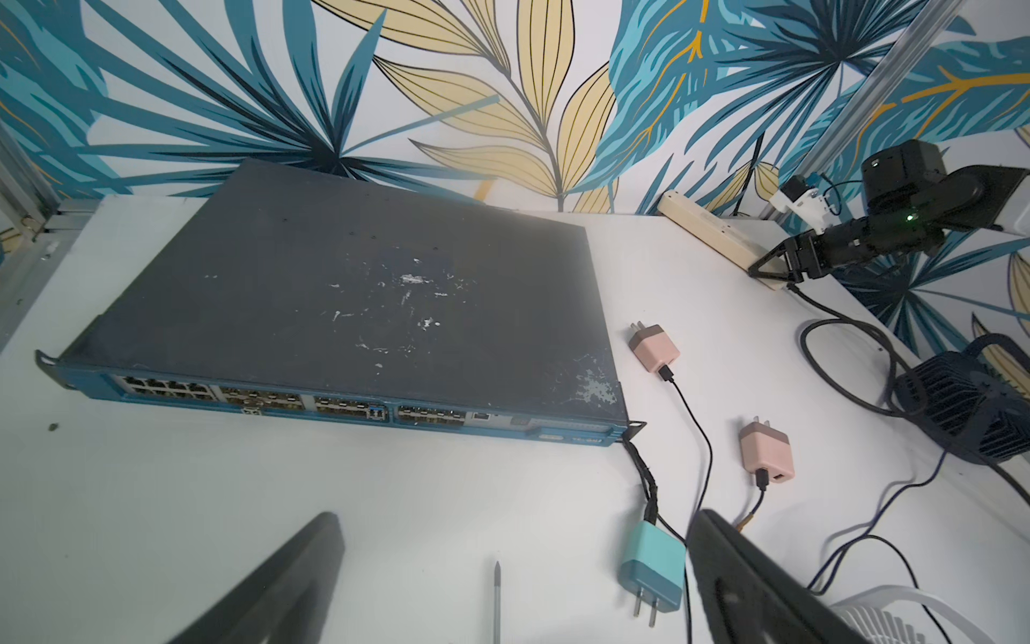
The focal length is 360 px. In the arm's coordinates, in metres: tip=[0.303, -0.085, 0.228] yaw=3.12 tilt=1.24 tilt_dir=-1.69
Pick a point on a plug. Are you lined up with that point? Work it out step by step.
Plug: pixel (656, 553)
Going straight down, the gripper lands at: (433, 623)
Gap right in the picture ≈ 0.165 m
Gap up in the picture ≈ 0.042 m
Picture right, in the arm's axes = (cos(yaw), sin(yaw)) = (cos(3.12), sin(3.12)) = (-1.000, 0.022)
Picture up, in the arm's axes = (-sin(yaw), cos(yaw)) = (-0.022, -1.000)
Move = gap right × picture right + gap up × picture up = 0.165 × (-1.000, 0.022) + 0.042 × (-0.022, -1.000) = (-0.166, -0.038) m
Goal = tip + move = (0.303, -0.085) + (-0.166, -0.038) = (0.137, -0.123) m
Length of the move = √((-0.166)² + (-0.038)²) = 0.170 m
Lined up (within 0.02 m)? 0.170 ≥ 0.02, so no
